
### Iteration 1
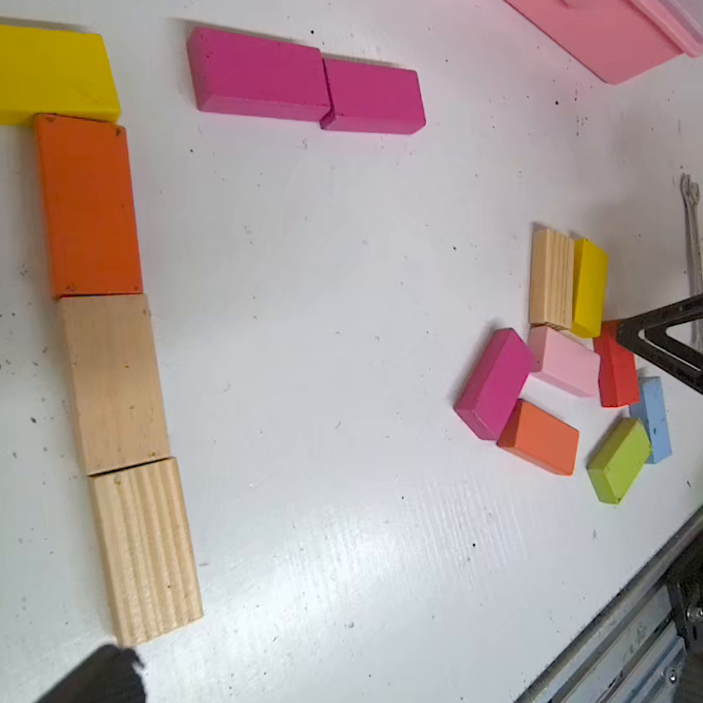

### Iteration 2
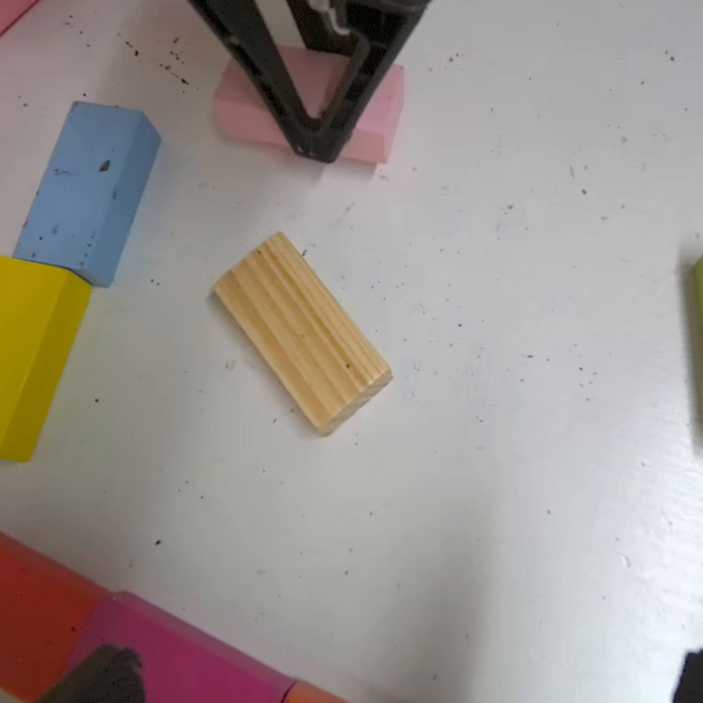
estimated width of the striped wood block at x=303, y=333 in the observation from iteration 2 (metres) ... 0.029
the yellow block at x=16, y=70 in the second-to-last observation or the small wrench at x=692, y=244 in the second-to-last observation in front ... yellow block
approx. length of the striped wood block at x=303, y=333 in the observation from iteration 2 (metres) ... 0.061
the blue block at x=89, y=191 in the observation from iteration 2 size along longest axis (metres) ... 0.059
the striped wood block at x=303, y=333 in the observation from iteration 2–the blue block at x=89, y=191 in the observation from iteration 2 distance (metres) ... 0.092
